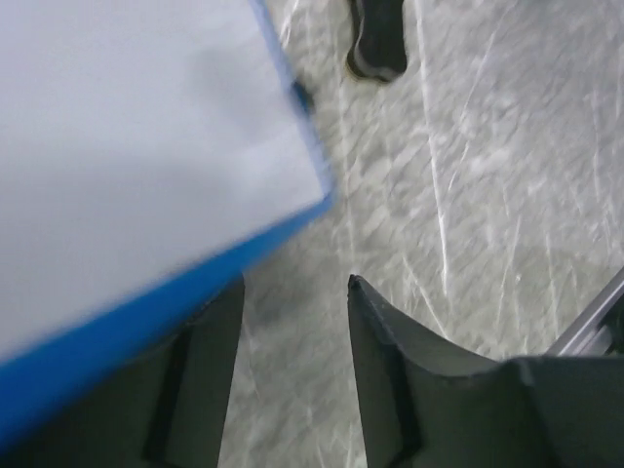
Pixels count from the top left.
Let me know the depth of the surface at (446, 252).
~281 mm

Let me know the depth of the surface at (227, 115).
~213 mm

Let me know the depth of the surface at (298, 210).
~230 mm

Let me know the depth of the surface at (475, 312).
~291 mm

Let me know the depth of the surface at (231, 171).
~212 mm

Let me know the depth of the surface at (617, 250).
~388 mm

